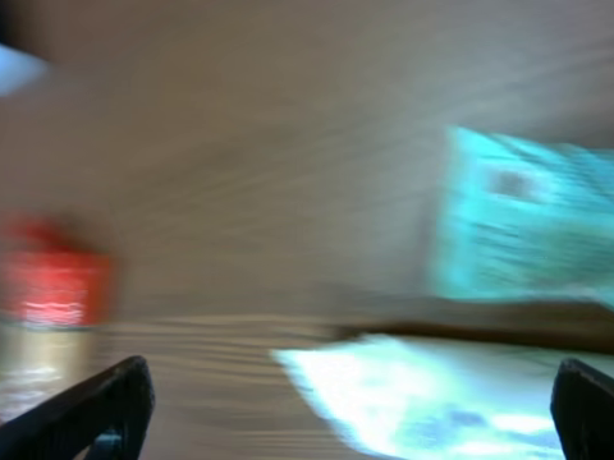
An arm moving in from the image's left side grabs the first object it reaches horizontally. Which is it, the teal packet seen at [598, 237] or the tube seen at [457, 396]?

the tube

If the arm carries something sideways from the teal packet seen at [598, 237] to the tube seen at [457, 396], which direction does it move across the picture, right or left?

left

